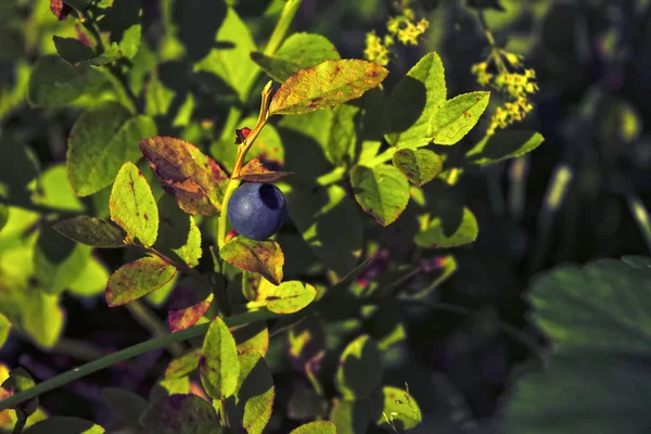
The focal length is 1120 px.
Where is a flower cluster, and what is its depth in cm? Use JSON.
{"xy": [508, 87], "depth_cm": 17.5}
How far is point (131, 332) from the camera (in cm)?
25.4
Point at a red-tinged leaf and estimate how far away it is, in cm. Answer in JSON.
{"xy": [326, 86], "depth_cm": 15.4}
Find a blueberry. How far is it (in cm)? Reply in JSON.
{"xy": [257, 211], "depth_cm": 15.1}
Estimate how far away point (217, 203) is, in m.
0.158
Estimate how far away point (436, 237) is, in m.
0.183
